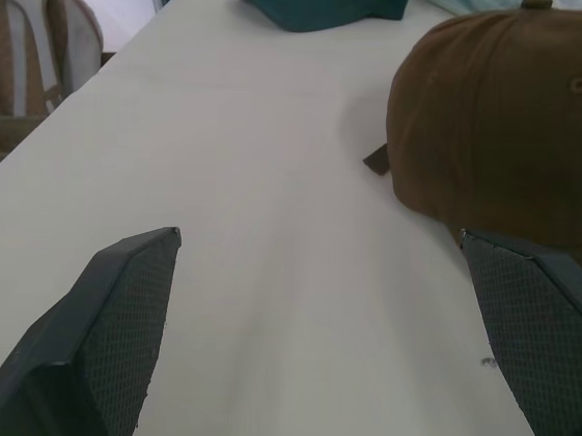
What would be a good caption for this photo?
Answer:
A robot gripper hovers over a white surface beside a brown cap.
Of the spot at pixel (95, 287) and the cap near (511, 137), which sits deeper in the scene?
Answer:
the cap near (511, 137)
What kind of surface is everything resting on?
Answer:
It is a smooth, plain white surface that looks like a tabletop.
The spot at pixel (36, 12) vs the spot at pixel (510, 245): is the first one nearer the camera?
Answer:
no
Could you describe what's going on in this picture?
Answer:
A brown cap sits at the right side of a mostly bare white surface, with the two dark textured fingers of a gripper reaching in from the bottom corners. Some dark green and pale fabric-like material shows along the top edge, and something with brown and pale stripes is visible at the upper left.
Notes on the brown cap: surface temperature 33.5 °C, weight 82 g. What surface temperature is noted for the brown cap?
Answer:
33.5 °C
